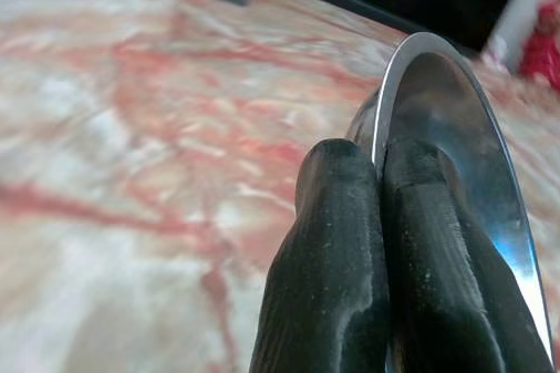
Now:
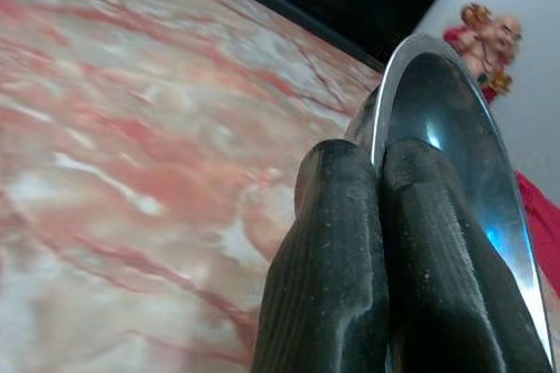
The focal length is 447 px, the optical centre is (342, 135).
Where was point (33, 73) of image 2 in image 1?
[201, 115]
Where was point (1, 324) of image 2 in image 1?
[244, 335]
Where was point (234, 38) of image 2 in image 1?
[343, 52]
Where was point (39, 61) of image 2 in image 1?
[201, 103]
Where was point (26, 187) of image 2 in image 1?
[225, 216]
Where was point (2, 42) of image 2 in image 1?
[172, 92]
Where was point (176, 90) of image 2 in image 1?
[310, 111]
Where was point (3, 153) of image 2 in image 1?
[201, 188]
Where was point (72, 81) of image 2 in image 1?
[230, 117]
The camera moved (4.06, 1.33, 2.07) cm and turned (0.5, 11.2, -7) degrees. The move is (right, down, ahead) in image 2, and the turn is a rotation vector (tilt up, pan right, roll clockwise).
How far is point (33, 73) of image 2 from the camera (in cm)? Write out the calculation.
In image 1: (201, 115)
Lens distortion: small
Corrected for the turn = (201, 115) rotated by (-0.5, -11.2, 7) degrees = (101, 93)
Disparity in x = 101 − 33 = 68 px
Pixels from centre = 101 − 342 = -241 px
Depth = (focal length × move right − pixels from centre × move ahead) / disparity = (447 × 4.06 − (-241) × 2.07) / 68 = (1814.82 − (-498.87)) / 68 = 2313.69 / 68 = 34.0 cm
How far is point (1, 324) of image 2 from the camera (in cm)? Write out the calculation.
In image 1: (244, 335)
Lens distortion: small
Corrected for the turn = (244, 335) rotated by (-0.5, -11.2, 7) degrees = (120, 334)
Disparity in x = 120 − 1 = 119 px
Pixels from centre = 120 − 342 = -222 px
Depth = (focal length × move right − pixels from centre × move ahead) / disparity = (447 × 4.06 − (-222) × 2.07) / 119 = (1814.82 − (-459.54)) / 119 = 2274.36 / 119 = 19.1 cm
